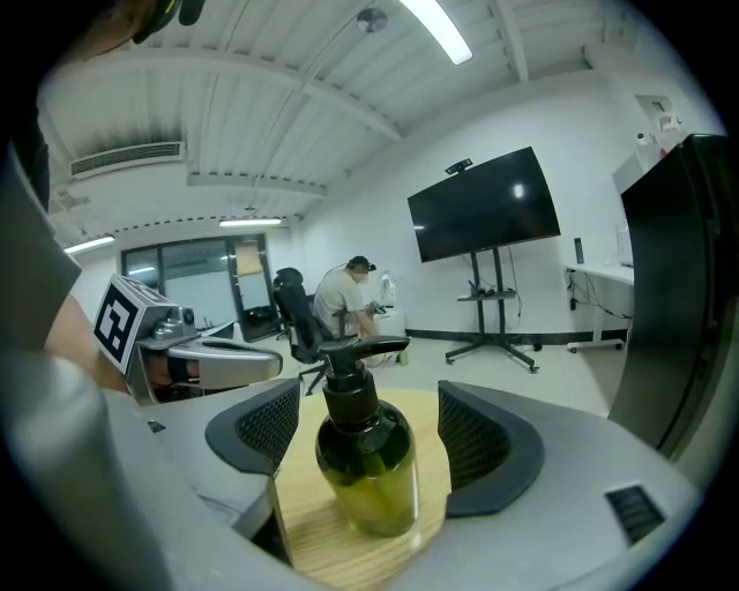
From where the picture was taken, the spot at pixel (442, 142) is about 2.5 m away.
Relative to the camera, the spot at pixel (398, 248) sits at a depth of 3.7 m.
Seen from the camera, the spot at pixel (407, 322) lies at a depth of 3.9 m.
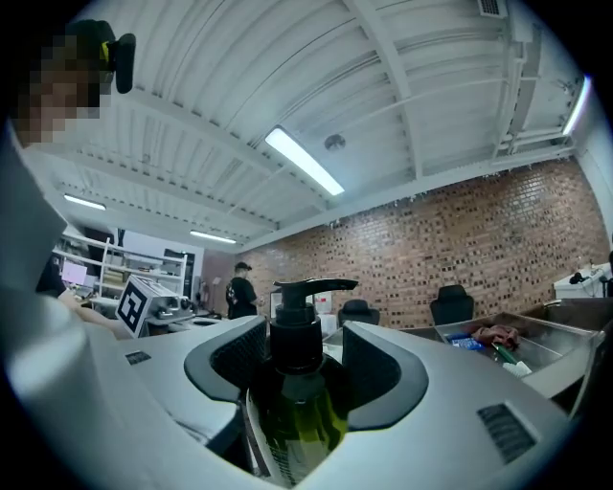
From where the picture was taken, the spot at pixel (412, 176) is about 2.7 m away.
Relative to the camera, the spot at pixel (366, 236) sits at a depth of 3.2 m.
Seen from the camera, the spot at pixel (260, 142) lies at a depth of 2.3 m.
